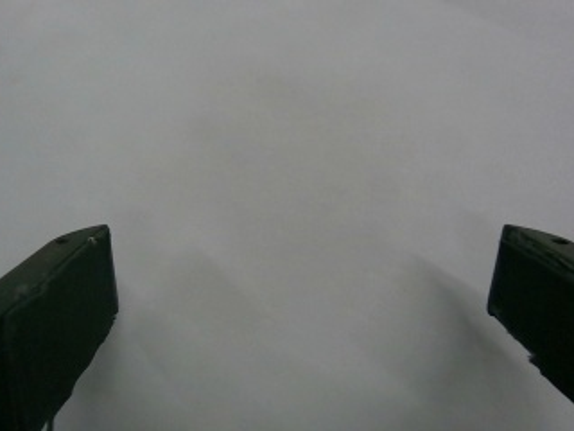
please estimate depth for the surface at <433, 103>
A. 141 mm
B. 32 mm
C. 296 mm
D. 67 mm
A.
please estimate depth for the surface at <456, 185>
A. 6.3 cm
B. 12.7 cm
B.
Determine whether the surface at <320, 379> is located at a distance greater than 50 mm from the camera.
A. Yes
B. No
A.
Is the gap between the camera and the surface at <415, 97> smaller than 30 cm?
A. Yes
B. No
A.
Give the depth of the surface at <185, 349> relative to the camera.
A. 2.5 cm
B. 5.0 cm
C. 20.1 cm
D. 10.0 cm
D.
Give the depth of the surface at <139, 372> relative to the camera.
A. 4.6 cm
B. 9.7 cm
B.
